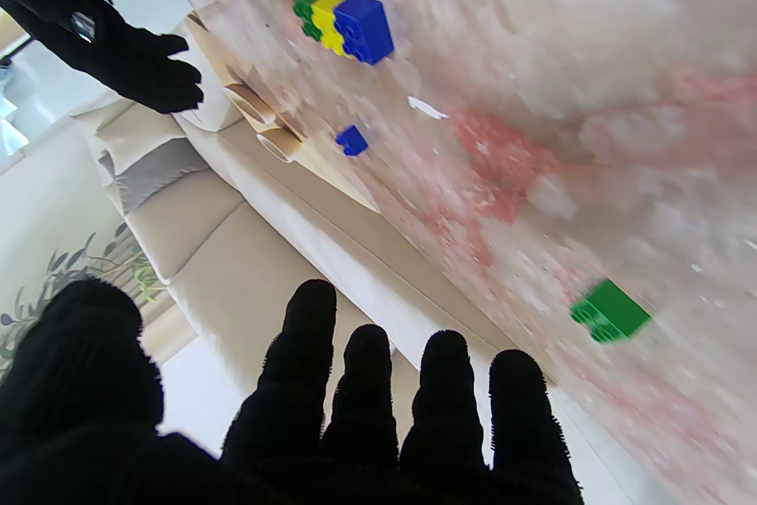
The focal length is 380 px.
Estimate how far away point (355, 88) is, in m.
0.341
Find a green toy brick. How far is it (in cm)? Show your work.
Position in the image: (604, 311)
Edge pixels: (591, 333), (627, 295)
Apparent span = sqrt((627 - 591)**2 + (333 - 295)**2) = 52 px
True span ~ 3.2 cm
Depth = focal length * true span / apparent span = 380 * 3.2 / 52 = 23.4 cm
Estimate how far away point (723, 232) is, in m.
0.146
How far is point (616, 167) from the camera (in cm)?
16.8
